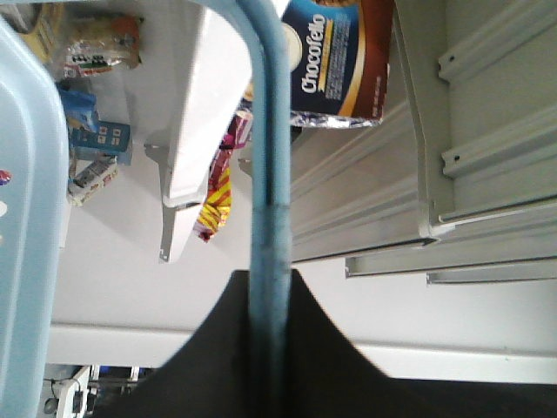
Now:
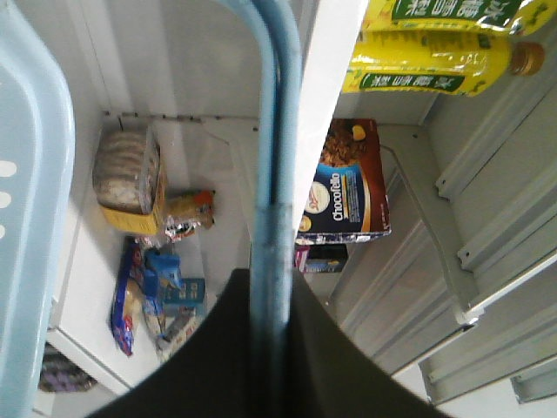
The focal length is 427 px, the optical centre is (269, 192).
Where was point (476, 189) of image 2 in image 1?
[495, 75]
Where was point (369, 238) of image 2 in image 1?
[347, 125]
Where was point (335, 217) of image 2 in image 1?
[304, 86]
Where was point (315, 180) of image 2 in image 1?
[284, 21]
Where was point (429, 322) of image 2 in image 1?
[379, 220]
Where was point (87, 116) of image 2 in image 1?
out of view
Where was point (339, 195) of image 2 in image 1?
[318, 52]
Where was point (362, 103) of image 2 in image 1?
out of view
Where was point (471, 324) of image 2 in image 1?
[433, 238]
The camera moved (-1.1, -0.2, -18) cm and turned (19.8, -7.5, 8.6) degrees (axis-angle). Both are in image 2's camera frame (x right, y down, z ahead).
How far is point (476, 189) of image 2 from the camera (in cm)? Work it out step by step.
Match in image 1: (495, 75)
Lens distortion: small
Corrected for the turn = (495, 75) rotated by (-19.8, 7.5, -8.6) degrees = (549, 184)
Shift in x = 549 - 476 = 73 px
Pixels from centre = 549 - 269 = 280 px
Depth = (focal length · move right - pixels from centre · move ahead) / shift = (427 · (-1.1) - 280 · (-18)) / 73 = (-469.7 - (-5040)) / 73 = 4570.3 / 73 = 62.6 cm
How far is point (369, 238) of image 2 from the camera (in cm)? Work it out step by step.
Match in image 1: (347, 125)
Lens distortion: small
Corrected for the turn = (347, 125) rotated by (-19.8, 7.5, -8.6) degrees = (407, 258)
Shift in x = 407 - 369 = 38 px
Pixels from centre = 407 - 269 = 138 px
Depth = (focal length · move right - pixels from centre · move ahead) / shift = (427 · (-1.1) - 138 · (-18)) / 38 = (-469.7 - (-2484)) / 38 = 2014.3 / 38 = 53.0 cm
